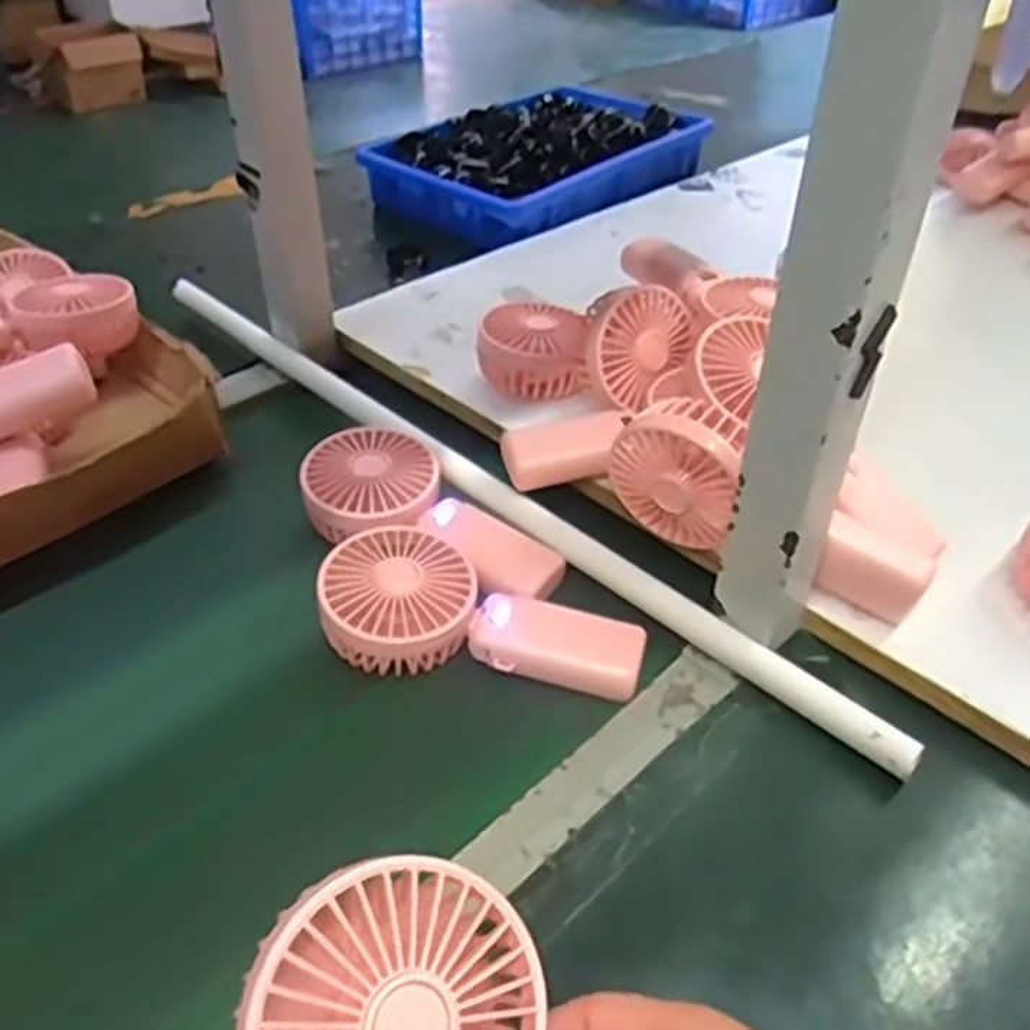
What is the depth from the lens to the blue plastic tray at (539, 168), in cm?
99.5
